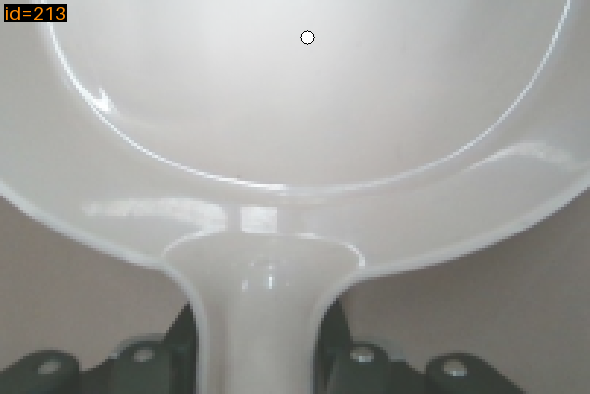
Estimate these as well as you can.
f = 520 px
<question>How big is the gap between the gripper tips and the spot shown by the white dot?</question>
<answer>About 10.0 cm.</answer>
